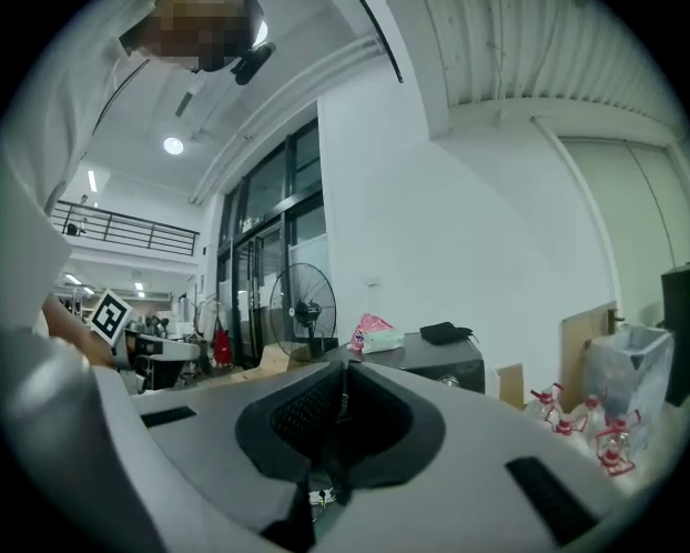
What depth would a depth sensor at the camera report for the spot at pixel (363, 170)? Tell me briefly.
Depth: 4.9ft.
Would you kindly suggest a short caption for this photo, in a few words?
Fisheye gripper view of an indoor workspace
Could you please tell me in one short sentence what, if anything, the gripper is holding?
The gripper does not appear to be holding anything.
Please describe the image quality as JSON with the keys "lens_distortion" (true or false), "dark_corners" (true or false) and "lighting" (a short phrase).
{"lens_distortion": true, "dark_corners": true, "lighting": "indoor lighting, slightly dim"}
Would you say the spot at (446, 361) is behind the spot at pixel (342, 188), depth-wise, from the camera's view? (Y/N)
N
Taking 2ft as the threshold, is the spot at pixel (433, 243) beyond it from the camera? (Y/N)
Y
